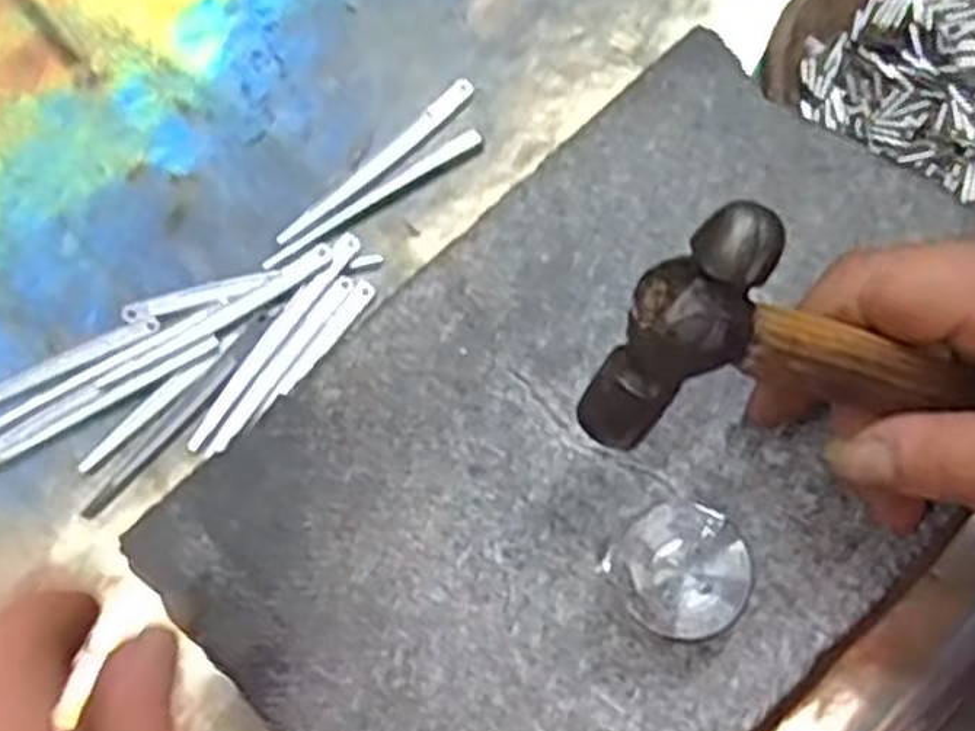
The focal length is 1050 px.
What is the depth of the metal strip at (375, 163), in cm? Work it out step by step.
Opposite edges: (280, 249), (471, 85)
True size ~ 8.9 cm
Apparent size = sqrt((471 - 280)**2 + (249 - 85)**2) = 252 px
Distance from the camera = focal length * true size / apparent size = 1050 * 8.9 / 252 = 37.1 cm
